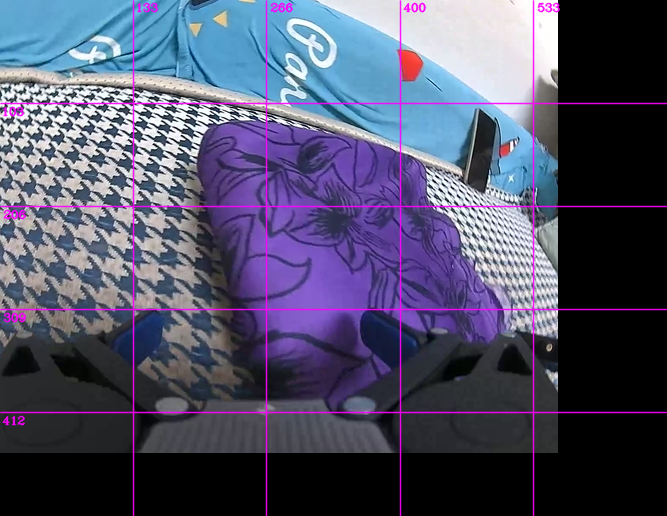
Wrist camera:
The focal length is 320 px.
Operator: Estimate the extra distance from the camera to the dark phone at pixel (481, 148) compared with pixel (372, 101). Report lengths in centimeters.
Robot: Approximately 7.6 centimetres.
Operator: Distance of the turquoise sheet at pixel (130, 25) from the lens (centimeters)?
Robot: The camera is 31.7 centimetres from the turquoise sheet at pixel (130, 25).
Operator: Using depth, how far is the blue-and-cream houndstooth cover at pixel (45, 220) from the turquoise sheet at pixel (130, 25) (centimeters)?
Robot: My estimate is 28.8 centimetres.
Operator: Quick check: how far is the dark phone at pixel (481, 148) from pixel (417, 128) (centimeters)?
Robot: My estimate is 17.0 centimetres.
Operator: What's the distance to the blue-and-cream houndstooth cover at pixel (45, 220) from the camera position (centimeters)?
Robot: Estimated at 18.1 centimetres.
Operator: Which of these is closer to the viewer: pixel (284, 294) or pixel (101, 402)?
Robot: The closer one is pixel (101, 402).
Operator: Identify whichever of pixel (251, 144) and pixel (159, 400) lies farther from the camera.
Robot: My answer is pixel (251, 144).
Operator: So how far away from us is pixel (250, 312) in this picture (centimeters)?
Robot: Its depth is about 15.7 centimetres.
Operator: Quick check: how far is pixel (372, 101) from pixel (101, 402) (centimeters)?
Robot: Straight line: 50.0 centimetres.
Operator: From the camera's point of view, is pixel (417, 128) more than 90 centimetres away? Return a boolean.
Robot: false
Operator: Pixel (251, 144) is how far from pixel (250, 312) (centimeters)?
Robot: Around 11.5 centimetres, point to point.
